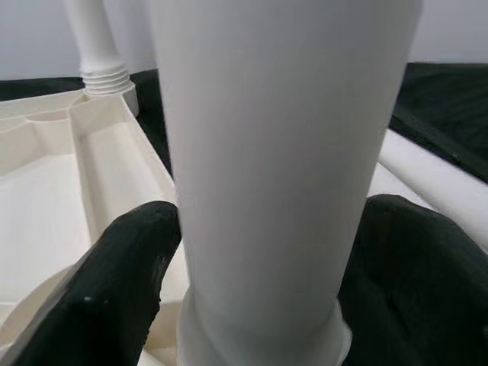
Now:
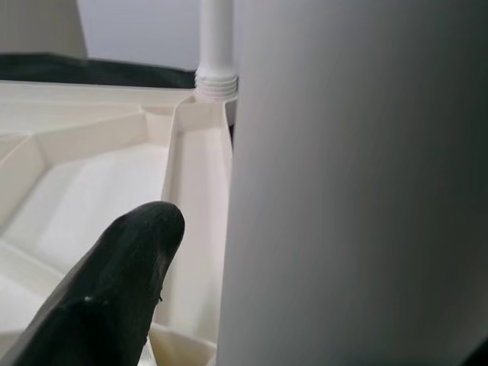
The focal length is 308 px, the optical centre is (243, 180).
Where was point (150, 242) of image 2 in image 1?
on the gripper
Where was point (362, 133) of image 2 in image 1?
out of view
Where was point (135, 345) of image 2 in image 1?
on the gripper
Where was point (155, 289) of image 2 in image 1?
on the gripper
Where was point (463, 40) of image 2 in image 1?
out of view
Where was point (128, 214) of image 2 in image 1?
on the gripper
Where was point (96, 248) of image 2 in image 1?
on the gripper
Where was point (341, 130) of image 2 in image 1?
out of view
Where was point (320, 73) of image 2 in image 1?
out of view
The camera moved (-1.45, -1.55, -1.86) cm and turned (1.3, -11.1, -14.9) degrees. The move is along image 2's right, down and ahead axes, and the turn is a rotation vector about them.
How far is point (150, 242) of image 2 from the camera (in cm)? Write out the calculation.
Match in image 1: it moves with the camera, so can't triangulate
Estimated depth ≈ 7.4 cm
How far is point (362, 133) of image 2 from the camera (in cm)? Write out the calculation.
Match in image 1: out of view, so can't triangulate
Estimated depth ≈ 3.9 cm
